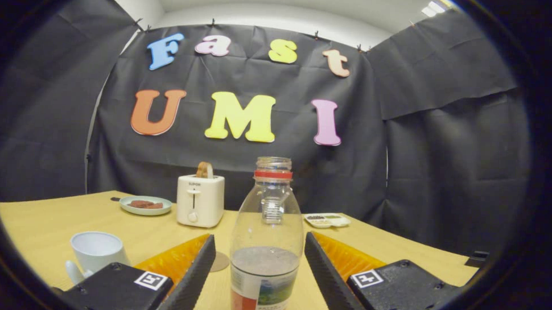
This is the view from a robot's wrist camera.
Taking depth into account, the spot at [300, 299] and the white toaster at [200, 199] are 37.3 centimetres apart.
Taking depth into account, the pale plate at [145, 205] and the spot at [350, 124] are 111.2 centimetres apart.
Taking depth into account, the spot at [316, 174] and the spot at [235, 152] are 41.9 centimetres apart.
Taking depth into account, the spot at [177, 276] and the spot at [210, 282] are 19.8 centimetres apart.
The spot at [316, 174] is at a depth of 93.3 centimetres.
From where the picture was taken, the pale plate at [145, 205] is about 49.8 centimetres away.
